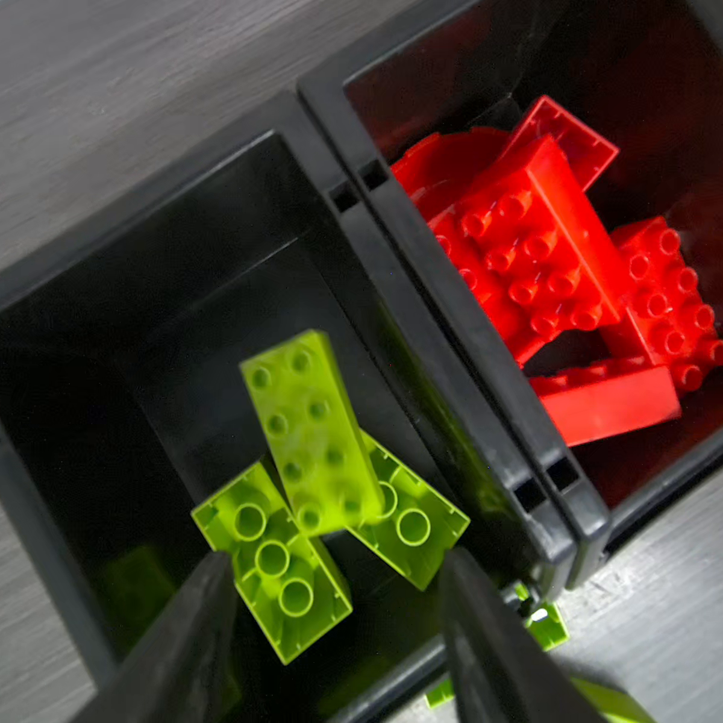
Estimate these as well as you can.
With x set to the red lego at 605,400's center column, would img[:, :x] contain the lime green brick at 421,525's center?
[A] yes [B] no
[A]
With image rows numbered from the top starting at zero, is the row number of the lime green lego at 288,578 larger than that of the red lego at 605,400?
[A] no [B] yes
[B]
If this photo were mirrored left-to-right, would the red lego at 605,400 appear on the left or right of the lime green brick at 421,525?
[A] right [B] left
[B]
